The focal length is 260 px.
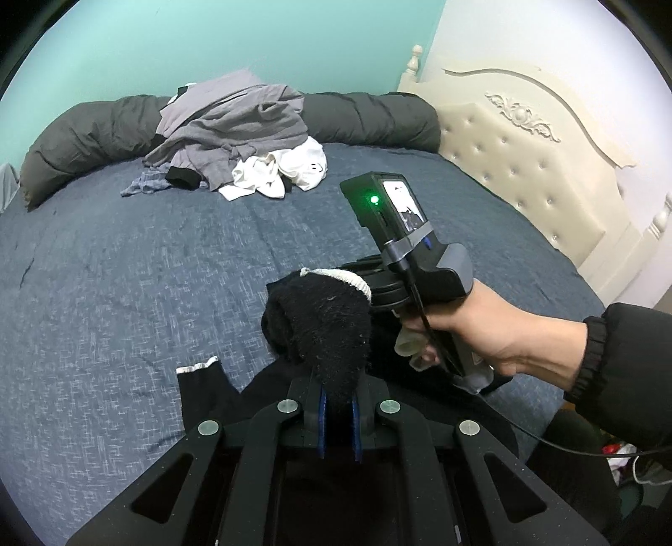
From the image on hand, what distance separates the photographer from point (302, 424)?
0.071m

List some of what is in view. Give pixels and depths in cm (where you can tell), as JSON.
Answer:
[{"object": "dark rolled duvet", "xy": [84, 135]}, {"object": "cream tufted headboard", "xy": [525, 160], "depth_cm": 71.9}]

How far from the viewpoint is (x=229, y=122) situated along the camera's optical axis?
1.680 feet

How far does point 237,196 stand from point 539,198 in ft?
3.398

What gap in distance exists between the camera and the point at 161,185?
479mm

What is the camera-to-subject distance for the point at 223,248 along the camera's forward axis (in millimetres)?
416

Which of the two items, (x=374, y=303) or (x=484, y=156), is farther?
(x=484, y=156)

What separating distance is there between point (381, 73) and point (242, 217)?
1.203 meters

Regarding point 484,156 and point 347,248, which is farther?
point 484,156

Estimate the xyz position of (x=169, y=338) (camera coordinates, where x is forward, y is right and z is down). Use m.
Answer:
(0.286, -0.219, 0.066)

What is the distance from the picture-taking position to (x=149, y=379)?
9.60 inches

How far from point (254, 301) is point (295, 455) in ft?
1.050

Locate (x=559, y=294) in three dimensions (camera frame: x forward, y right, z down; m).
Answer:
(0.546, 0.646, 0.016)

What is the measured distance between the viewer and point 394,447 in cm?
6.1

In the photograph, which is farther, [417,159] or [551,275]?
[417,159]

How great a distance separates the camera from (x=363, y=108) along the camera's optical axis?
0.870m

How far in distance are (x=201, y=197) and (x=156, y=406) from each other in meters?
0.445

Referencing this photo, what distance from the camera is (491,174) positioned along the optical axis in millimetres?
881
